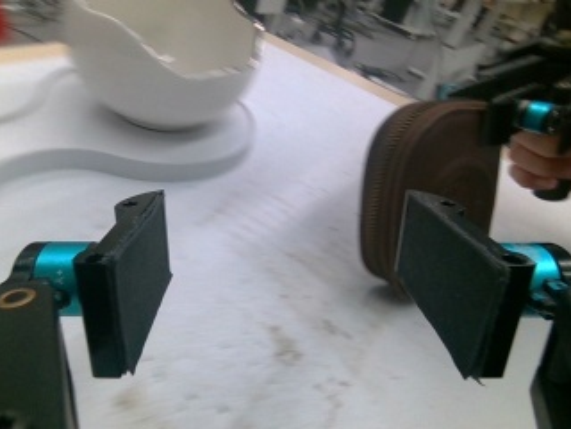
### I want to know how far the pouch at (430, 179) is from the surface at (268, 218). Answer in cm. Round it. Don't use digits.
Ten centimetres

### Is the separation between the surface at (361, 136) and the camera under 20 centimetres? Return a boolean.
False

### Next: the surface at (268, 218) or the surface at (388, 338), which is closer to the camera?
The surface at (388, 338)

### Compute the depth of the pouch at (430, 179) in camera coordinates. Answer in cm. Round it. Don't use digits.
Twenty-one centimetres

### dist the surface at (388, 338) to the surface at (63, 276) (cm)? Round it. Don't use digits.
Eighteen centimetres

### Depth estimate for the surface at (63, 276), please. Answer in cm. Round it. Don't use digits.
Seven centimetres

